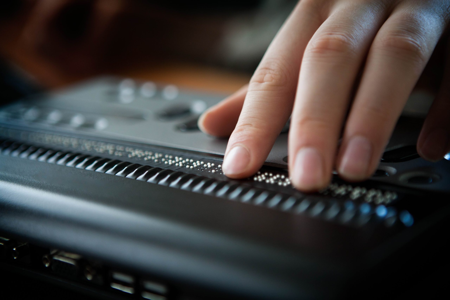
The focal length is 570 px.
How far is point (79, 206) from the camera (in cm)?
25.5
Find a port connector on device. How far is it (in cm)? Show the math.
Position in the image: (65, 264)
Edges: (43, 259), (79, 268)
Apparent size = sqrt((79 - 43)^2 + (268 - 259)^2) = 37 px
Real size ≈ 1.7 cm
Depth = focal length * real size / apparent size = 570 * 1.7 / 37 = 26.2 cm
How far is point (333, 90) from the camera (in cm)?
26.6
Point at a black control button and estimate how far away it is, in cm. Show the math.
Position in the image: (400, 154)
Edges: (381, 158), (416, 151)
Apparent size = sqrt((416 - 381)^2 + (158 - 151)^2) = 36 px
Real size ≈ 1.9 cm
Depth = focal length * real size / apparent size = 570 * 1.9 / 36 = 30.1 cm
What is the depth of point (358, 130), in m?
0.261
